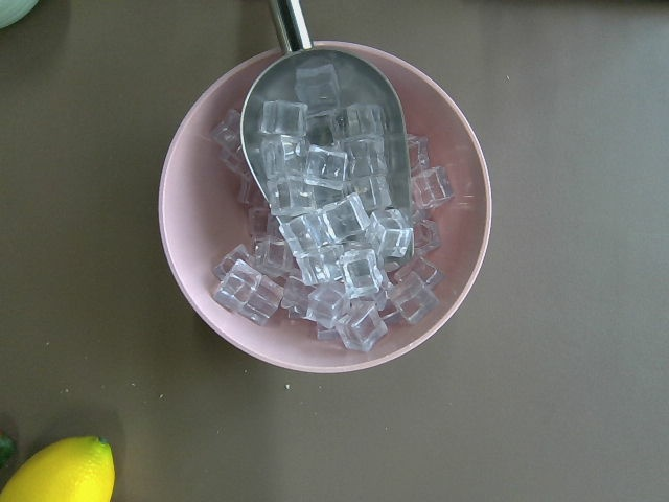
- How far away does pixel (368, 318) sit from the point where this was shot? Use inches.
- 12.0 inches
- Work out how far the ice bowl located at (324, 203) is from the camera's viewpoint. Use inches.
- 11.7 inches
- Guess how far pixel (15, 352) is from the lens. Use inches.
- 14.8 inches
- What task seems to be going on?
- Scooping ice cubes
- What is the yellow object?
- It looks like a lemon.
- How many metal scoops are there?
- One
